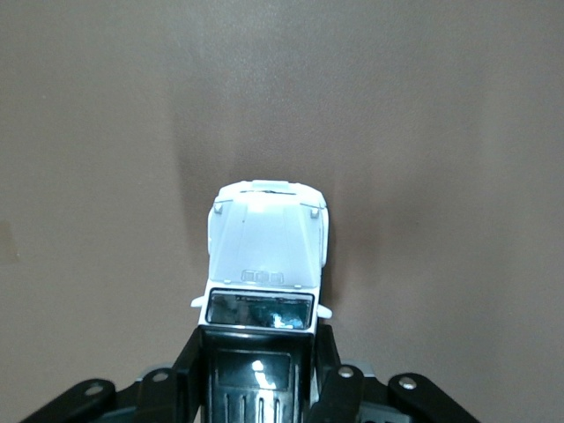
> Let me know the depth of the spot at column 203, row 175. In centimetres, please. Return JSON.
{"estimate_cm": 16.5}
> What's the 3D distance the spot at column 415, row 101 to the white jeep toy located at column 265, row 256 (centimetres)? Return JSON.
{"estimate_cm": 9.4}
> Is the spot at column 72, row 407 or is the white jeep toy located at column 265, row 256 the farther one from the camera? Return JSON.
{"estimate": "white jeep toy located at column 265, row 256"}
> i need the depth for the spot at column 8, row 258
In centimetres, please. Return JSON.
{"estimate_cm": 18.4}
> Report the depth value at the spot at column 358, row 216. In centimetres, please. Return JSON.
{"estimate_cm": 16.2}
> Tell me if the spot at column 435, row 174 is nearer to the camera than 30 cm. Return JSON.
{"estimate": true}
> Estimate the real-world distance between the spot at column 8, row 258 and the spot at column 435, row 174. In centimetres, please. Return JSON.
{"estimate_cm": 22.5}
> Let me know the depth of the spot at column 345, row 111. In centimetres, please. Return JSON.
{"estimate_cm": 15.3}
